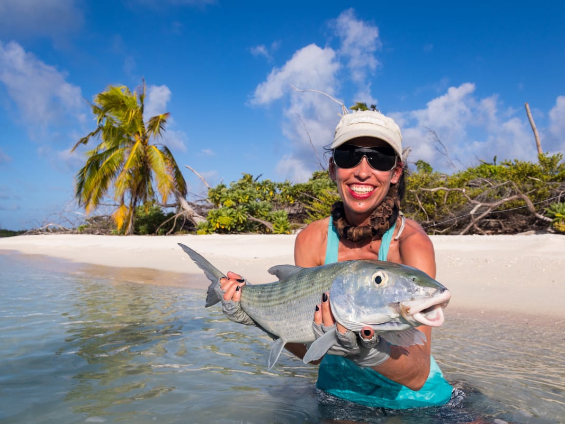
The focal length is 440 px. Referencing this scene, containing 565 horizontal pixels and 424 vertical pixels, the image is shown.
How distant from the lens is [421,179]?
15296 millimetres

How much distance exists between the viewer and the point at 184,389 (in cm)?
372

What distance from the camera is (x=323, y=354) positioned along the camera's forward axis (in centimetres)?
196

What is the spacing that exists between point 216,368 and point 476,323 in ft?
11.4

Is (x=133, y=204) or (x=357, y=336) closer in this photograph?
(x=357, y=336)

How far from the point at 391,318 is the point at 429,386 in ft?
4.78

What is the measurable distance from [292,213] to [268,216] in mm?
1791

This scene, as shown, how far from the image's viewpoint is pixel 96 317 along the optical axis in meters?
6.33

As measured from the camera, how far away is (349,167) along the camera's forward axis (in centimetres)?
302

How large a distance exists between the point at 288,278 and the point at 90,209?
22544mm

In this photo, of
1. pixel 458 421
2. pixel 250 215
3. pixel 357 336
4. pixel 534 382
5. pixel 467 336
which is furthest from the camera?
pixel 250 215

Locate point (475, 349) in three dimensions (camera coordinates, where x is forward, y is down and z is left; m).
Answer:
(4.73, 1.48, -2.08)

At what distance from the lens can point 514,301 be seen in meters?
6.51

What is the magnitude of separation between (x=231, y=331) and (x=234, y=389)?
2.01 metres

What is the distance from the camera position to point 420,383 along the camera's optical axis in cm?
293

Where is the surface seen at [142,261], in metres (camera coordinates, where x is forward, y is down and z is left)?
(13.36, 1.50, 4.25)

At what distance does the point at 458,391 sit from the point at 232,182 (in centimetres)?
1818

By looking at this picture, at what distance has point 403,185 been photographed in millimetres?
3426

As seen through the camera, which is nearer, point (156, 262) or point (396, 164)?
point (396, 164)

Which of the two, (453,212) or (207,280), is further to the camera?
(453,212)

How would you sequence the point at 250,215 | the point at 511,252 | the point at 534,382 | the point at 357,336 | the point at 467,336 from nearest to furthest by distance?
the point at 357,336, the point at 534,382, the point at 467,336, the point at 511,252, the point at 250,215

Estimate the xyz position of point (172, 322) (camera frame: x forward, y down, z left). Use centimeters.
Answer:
(610, 153, 152)

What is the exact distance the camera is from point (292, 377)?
4.14 m
